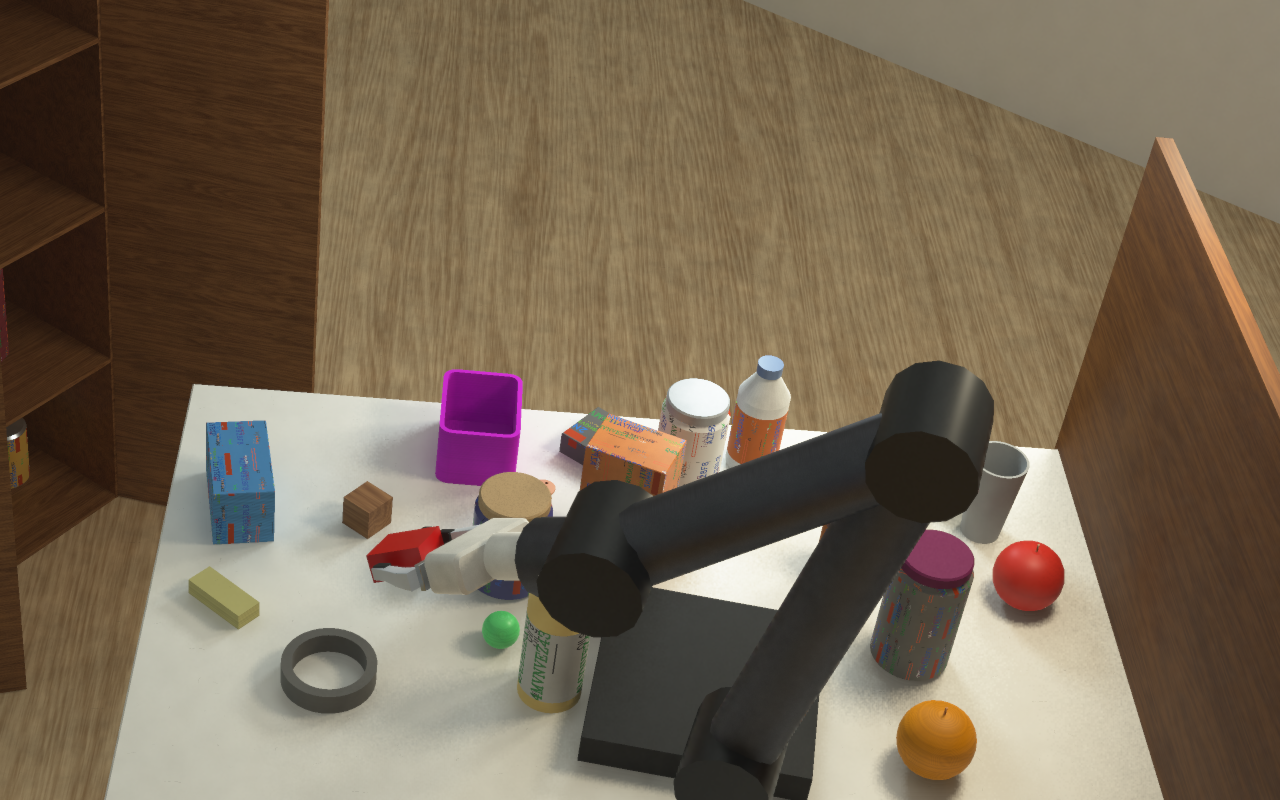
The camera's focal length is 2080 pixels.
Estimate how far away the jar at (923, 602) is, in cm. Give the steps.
Real span ≈ 16.4 cm
Edges: (900, 677), (945, 532)
Span in pixels = √((945 − 900)² + (677 − 532)²) = 152 px
Depth = focal length × real span ÷ span in pixels = 2080 × 16.4 ÷ 152 = 224.4 cm
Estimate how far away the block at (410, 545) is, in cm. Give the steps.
Real span ≈ 7.1 cm
Edges: (369, 566), (440, 531)
Span in pixels = √((440 − 369)² + (566 − 531)²) = 79 px
Depth = focal length × real span ÷ span in pixels = 2080 × 7.1 ÷ 79 = 186.9 cm
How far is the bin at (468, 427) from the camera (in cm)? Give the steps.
Real span ≈ 9.5 cm
Edges: (439, 425), (519, 432)
Span in pixels = √((519 − 439)² + (432 − 425)²) = 80 px
Depth = focal length × real span ÷ span in pixels = 2080 × 9.5 ÷ 80 = 247.0 cm
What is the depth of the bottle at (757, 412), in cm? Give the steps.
Real span ≈ 5.9 cm
Edges: (735, 408), (785, 418)
Span in pixels = √((785 − 735)² + (418 − 408)²) = 51 px
Depth = focal length × real span ÷ span in pixels = 2080 × 5.9 ÷ 51 = 240.6 cm
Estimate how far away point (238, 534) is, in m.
2.255
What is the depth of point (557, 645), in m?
2.067
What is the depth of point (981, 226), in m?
4.406
